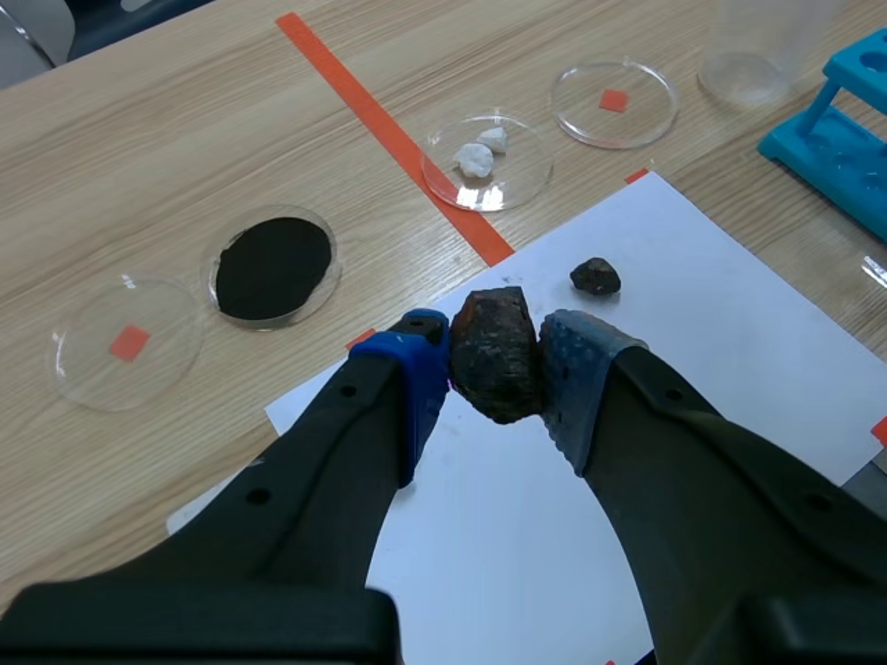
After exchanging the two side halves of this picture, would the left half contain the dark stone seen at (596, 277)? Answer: Yes.
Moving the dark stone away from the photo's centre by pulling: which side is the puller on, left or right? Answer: Right.
